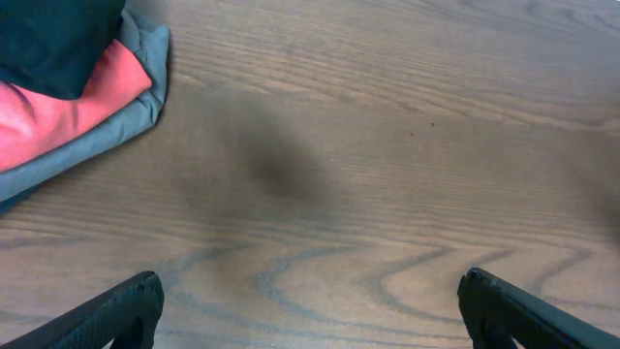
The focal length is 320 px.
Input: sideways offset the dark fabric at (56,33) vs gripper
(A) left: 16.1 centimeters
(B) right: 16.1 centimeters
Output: (A) left: 16.1 centimeters
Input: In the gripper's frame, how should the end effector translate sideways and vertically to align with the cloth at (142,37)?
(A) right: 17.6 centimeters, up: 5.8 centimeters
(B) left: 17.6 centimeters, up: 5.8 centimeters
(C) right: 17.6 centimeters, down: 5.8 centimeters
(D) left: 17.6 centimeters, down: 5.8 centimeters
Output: (B) left: 17.6 centimeters, up: 5.8 centimeters
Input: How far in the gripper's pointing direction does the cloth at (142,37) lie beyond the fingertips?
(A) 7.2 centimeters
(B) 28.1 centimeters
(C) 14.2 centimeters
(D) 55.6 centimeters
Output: (B) 28.1 centimeters
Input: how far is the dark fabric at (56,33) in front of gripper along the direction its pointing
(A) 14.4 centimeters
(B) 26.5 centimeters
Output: (A) 14.4 centimeters
